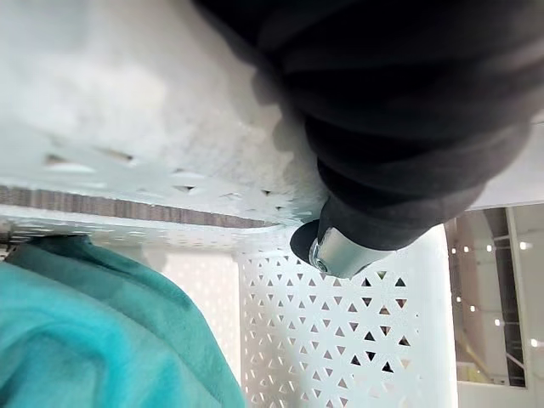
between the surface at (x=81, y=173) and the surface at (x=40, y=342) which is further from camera the surface at (x=40, y=342)
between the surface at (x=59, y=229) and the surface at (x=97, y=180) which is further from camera the surface at (x=59, y=229)
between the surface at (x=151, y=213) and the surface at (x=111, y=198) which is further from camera the surface at (x=151, y=213)
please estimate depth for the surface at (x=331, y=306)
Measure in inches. 7.7 inches
